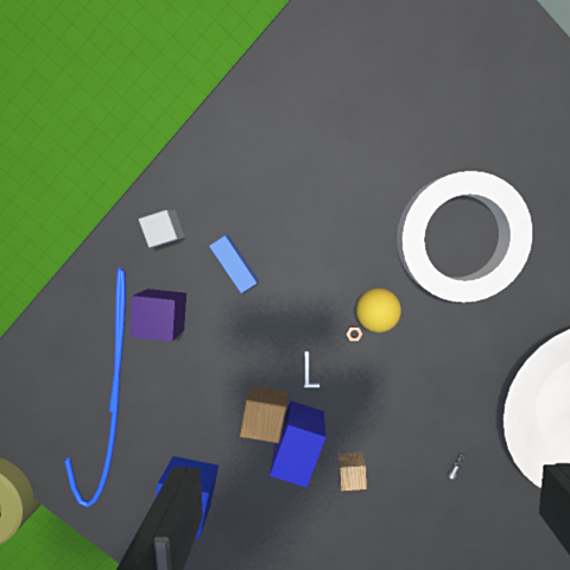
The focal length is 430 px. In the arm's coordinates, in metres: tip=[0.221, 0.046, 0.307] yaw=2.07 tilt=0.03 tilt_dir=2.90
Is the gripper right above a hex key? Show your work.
Hex key: at (308, 372)
Where the gripper would land: (321, 274)
Gap right in the image ~ -0.015 m
Gap up in the image ~ -0.093 m
Image right, in the arm's axes = (cos(yaw), sin(yaw)) = (cos(2.07), sin(2.07)) = (-0.479, 0.878)
Image up, in the arm's axes = (-sin(yaw), cos(yaw)) = (-0.878, -0.479)
Move = gap right * image right + gap up * image up = -0.015 * (-0.479, 0.878) + (-0.093) * (-0.878, -0.479) = (0.089, 0.031) m
New position = tip + move = (0.221, 0.046) + (0.089, 0.031) = (0.310, 0.077) m
Distance to move = sqrt(0.089**2 + 0.031**2) = 0.094 m
Lined up (within 0.02 m)? 0.094 >= 0.02, so no
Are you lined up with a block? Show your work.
Block: at (234, 263)
Where the gripper would land: (321, 274)
Gap right in the image ~ -0.077 m
Gap up in the image ~ 0.015 m
Image right, in the arm's axes = (cos(yaw), sin(yaw)) = (cos(2.07), sin(2.07)) = (-0.479, 0.878)
Image up, in the arm's axes = (-sin(yaw), cos(yaw)) = (-0.878, -0.479)
Move = gap right * image right + gap up * image up = -0.077 * (-0.479, 0.878) + 0.015 * (-0.878, -0.479) = (0.024, -0.075) m
New position = tip + move = (0.221, 0.046) + (0.024, -0.075) = (0.245, -0.029) m
Distance to move = sqrt(0.024**2 + (-0.075)**2) = 0.079 m
Lined up (within 0.02 m)? 0.079 >= 0.02, so no
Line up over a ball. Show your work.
Ball: at (378, 310)
Where the gripper would land: (321, 274)
Gap right in the image ~ 0.047 m
Gap up in the image ~ -0.027 m
Image right, in the arm's axes = (cos(yaw), sin(yaw)) = (cos(2.07), sin(2.07)) = (-0.479, 0.878)
Image up, in the arm's axes = (-sin(yaw), cos(yaw)) = (-0.878, -0.479)
Move = gap right * image right + gap up * image up = 0.047 * (-0.479, 0.878) + (-0.027) * (-0.878, -0.479) = (0.001, 0.054) m
New position = tip + move = (0.221, 0.046) + (0.001, 0.054) = (0.222, 0.100) m
Distance to move = sqrt(0.001**2 + 0.054**2) = 0.054 m
Lined up already (within 0.02 m)? 0.054 >= 0.02, so no
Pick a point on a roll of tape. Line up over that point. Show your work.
Roll of tape: at (506, 247)
Where the gripper would land: (321, 274)
Gap right in the image ~ 0.164 m
Gap up in the image ~ 0.023 m
Image right, in the arm's axes = (cos(yaw), sin(yaw)) = (cos(2.07), sin(2.07)) = (-0.479, 0.878)
Image up, in the arm's axes = (-sin(yaw), cos(yaw)) = (-0.878, -0.479)
Move = gap right * image right + gap up * image up = 0.164 * (-0.479, 0.878) + 0.023 * (-0.878, -0.479) = (-0.099, 0.133) m
New position = tip + move = (0.221, 0.046) + (-0.099, 0.133) = (0.122, 0.179) m
Distance to move = sqrt((-0.099)**2 + 0.133**2) = 0.166 m
Lined up already (within 0.02 m)? 0.166 >= 0.02, so no
